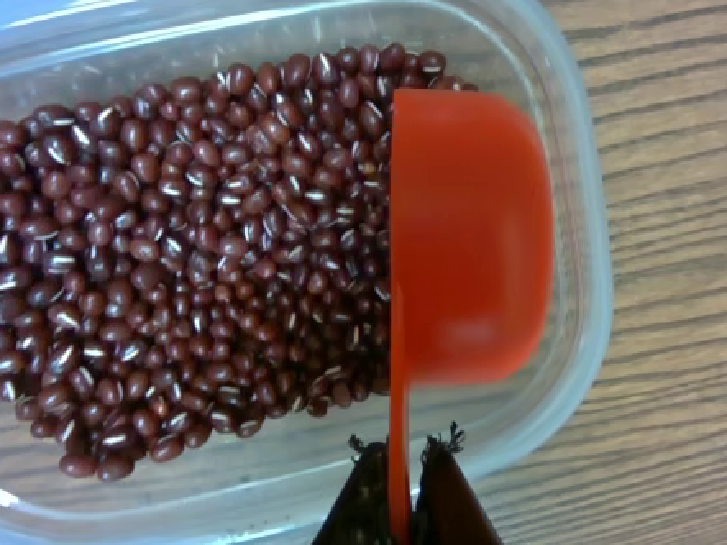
Can you tell me which is farther away, the surface at column 204, row 504 or the surface at column 529, row 32?

surface at column 204, row 504

i need the depth for the surface at column 521, row 27
Answer in m.

0.168

How far is the surface at column 202, row 335 from where the picture was taken? Answer in m.

0.149

What depth does the camera see the surface at column 143, row 439 at? Answer in m.

0.148

Say how far the surface at column 143, row 439 is from the surface at column 309, row 347. Answer in m.

0.050

